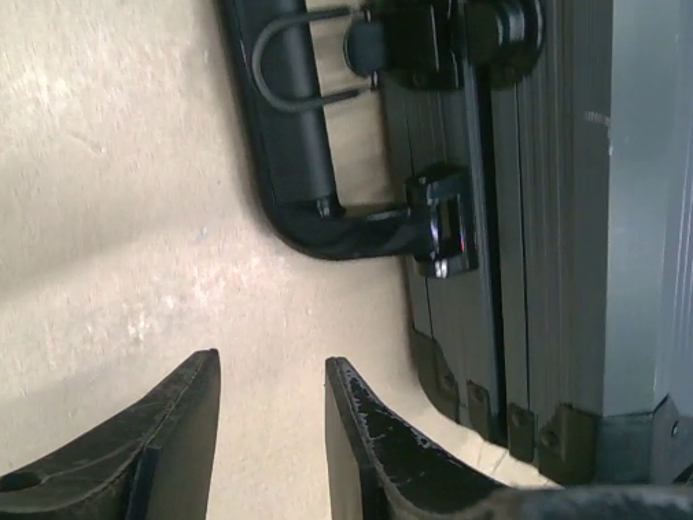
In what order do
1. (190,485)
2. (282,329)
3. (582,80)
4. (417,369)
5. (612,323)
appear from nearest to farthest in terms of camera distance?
(190,485)
(582,80)
(612,323)
(282,329)
(417,369)

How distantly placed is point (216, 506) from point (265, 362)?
0.062 metres

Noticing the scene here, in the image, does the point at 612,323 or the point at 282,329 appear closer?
the point at 612,323

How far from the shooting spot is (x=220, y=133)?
19.7 cm

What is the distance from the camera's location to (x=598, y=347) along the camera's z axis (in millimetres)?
186

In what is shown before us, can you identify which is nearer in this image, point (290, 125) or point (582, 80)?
point (582, 80)

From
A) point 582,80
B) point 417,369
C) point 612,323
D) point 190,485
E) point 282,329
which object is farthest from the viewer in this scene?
point 417,369

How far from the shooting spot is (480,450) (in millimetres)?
331

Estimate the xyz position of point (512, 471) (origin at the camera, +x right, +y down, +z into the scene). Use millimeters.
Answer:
(97, 124, 353)

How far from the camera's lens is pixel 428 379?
25.2cm

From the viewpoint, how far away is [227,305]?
0.214 m

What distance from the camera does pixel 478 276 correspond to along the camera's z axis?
0.699 ft

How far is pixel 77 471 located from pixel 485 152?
160mm

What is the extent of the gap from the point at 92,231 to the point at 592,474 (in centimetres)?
18.1

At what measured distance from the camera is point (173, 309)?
0.202 meters

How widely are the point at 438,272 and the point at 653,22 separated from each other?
0.312 ft

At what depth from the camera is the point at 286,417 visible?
0.243m

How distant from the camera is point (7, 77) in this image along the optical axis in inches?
6.14

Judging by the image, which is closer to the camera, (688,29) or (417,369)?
(688,29)

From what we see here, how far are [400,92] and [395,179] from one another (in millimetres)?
37

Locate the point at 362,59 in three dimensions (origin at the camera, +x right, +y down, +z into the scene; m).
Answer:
(0.005, -0.064, 0.190)

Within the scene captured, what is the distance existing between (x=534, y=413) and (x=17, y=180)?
0.186 metres

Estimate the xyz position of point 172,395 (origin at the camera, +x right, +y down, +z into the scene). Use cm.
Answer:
(-3.3, 2.5, 10.7)
